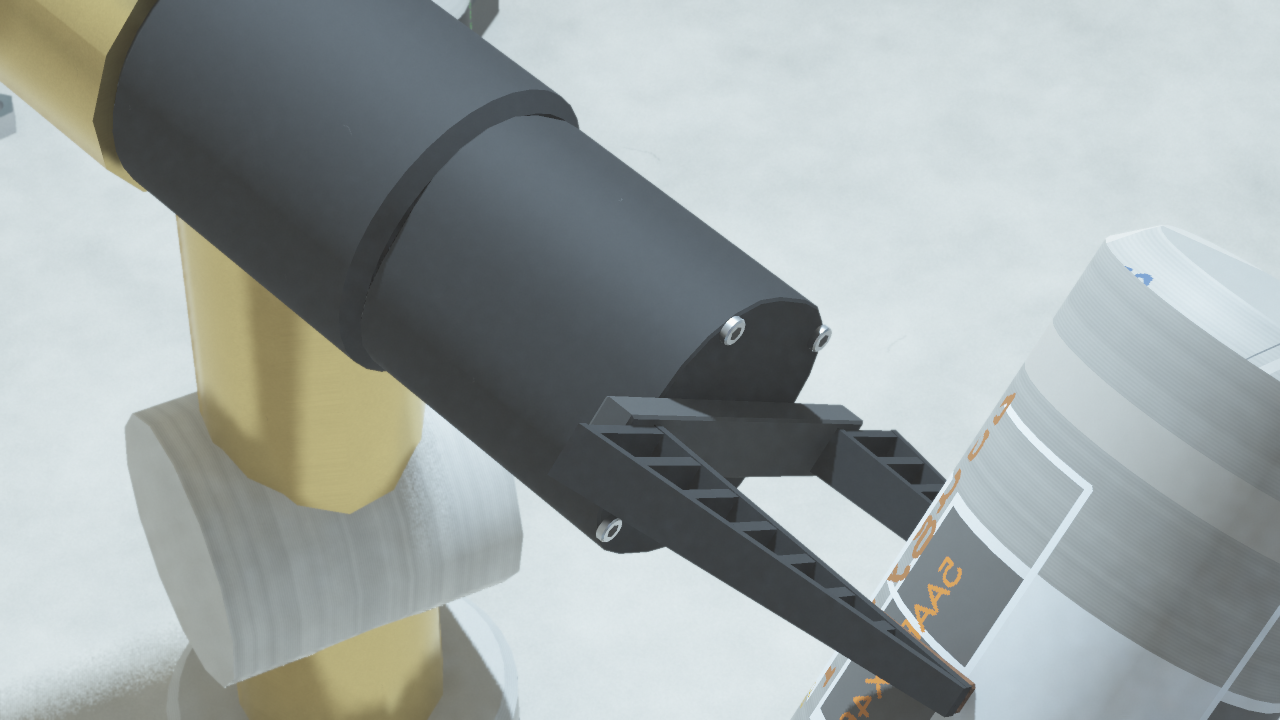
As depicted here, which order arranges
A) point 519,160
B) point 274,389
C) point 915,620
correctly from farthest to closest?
point 274,389 > point 519,160 > point 915,620

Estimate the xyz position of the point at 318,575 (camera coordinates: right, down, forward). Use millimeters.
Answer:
(-88, 59, 799)

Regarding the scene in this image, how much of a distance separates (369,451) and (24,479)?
261mm

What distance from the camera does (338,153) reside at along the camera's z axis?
1.605 ft

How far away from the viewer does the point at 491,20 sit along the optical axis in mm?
1215

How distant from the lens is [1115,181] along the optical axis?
1.132m

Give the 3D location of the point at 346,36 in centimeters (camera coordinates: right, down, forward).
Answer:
(-5.0, -5.6, 49.9)

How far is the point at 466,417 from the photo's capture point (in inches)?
19.17

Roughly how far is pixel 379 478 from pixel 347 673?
0.074m

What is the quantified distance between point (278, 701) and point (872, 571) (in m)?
0.221

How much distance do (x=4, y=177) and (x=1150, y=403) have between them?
79.2 centimetres

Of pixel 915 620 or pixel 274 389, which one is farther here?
pixel 274 389

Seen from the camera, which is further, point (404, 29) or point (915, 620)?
point (404, 29)

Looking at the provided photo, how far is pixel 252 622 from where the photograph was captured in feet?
2.607

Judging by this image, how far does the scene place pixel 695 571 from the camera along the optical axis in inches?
38.28

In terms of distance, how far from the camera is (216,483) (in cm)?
79.0

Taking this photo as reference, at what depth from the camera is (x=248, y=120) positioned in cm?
49.8

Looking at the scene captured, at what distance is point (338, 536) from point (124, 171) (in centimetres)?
27.6

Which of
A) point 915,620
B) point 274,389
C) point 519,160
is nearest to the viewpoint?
point 915,620

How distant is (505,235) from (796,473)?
2.83 inches

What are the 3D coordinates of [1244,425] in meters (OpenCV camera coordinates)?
(0.086, 0.009, 0.414)

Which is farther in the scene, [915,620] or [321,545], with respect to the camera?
[321,545]

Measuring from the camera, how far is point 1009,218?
1.115 m
